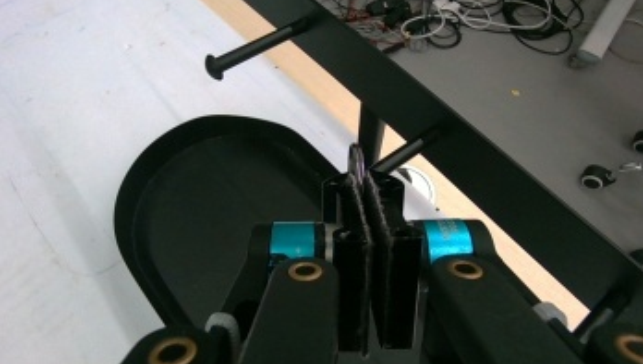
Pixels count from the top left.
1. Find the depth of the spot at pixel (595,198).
Roughly 1121 mm from the viewpoint.
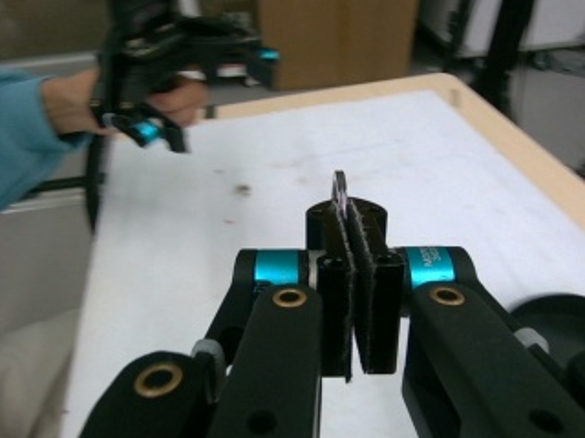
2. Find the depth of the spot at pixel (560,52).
Roughly 2279 mm from the viewpoint.
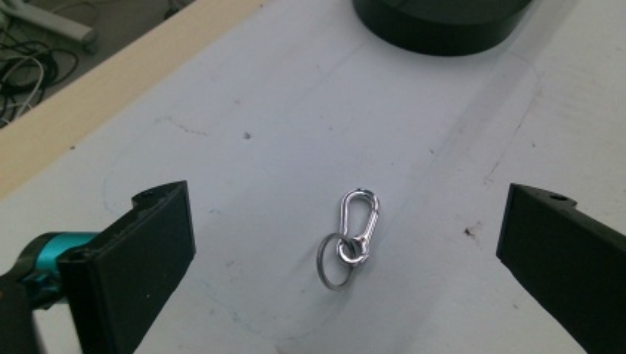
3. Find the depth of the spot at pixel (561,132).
Roughly 224 mm from the viewpoint.
